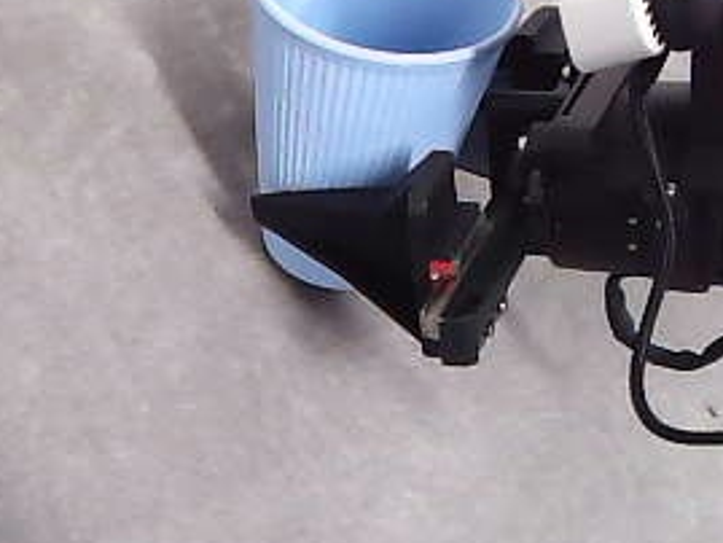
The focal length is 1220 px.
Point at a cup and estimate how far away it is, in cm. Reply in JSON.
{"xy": [385, 6], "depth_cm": 41.9}
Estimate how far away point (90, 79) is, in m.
0.462
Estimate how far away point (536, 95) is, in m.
0.365
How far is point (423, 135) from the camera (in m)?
0.377
